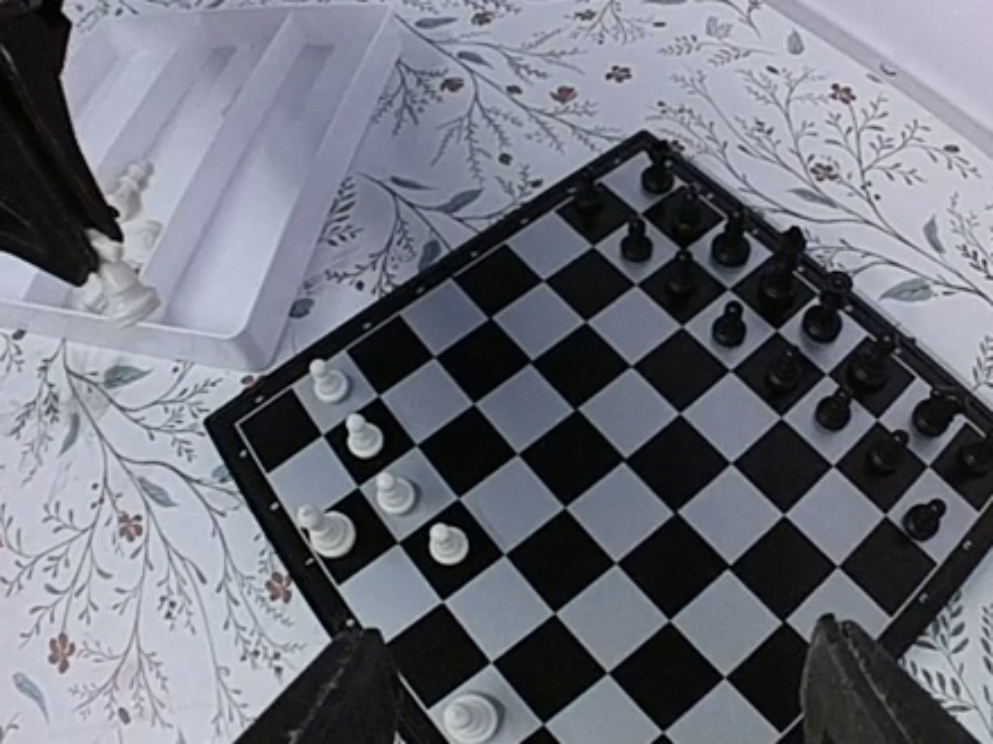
Projected onto the approach axis, the distance from the fingertips to the black chessmen at (729, 329) comes to 23.7 cm.
In the left-right direction, the black chessmen at (729, 329) is displaced from the claw by 6.5 cm to the right.
The left-right offset of the board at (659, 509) with respect to the end effector is 3.0 cm to the right.
Counting only the direction the gripper points, the white pawn at (363, 437) is ahead of the jaw tips by 19.1 cm.
